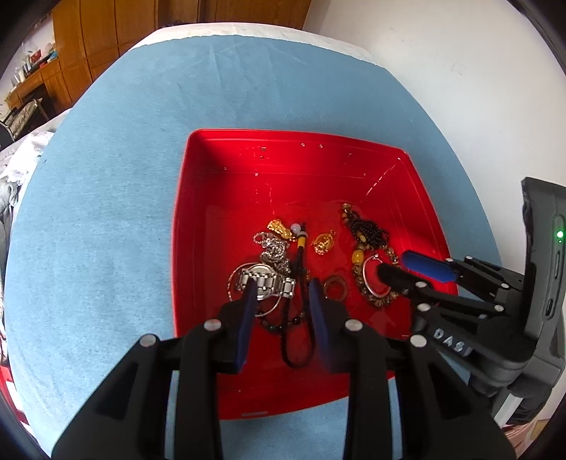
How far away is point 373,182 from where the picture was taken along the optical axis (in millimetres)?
277

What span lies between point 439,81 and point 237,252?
815 millimetres

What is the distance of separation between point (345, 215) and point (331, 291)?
8.7cm

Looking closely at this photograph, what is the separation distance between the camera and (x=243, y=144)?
7.80 inches

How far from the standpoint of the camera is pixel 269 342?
17.4 centimetres

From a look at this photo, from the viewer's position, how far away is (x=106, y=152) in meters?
0.212

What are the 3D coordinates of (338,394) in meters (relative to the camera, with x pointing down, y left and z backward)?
(0.108, -0.037, -0.114)

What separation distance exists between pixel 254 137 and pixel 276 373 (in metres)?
0.217

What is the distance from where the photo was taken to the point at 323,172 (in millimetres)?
257

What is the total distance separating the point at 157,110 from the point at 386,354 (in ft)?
1.262

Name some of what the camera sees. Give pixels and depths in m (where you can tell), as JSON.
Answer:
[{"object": "silver watch", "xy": [268, 281], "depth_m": 0.177}, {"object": "brown ring", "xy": [345, 289]}, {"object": "red tray", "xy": [184, 247], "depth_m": 0.147}, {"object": "blue cloth", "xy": [105, 212], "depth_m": 0.184}]

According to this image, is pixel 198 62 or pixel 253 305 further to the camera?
pixel 198 62

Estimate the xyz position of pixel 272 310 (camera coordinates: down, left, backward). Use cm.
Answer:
(6.6, 0.9, -17.8)

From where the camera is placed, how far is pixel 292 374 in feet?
0.543

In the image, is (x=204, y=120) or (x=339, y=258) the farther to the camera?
(x=204, y=120)

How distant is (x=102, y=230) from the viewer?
17.6cm

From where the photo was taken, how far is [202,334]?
7.2 centimetres

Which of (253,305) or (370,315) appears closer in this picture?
(253,305)
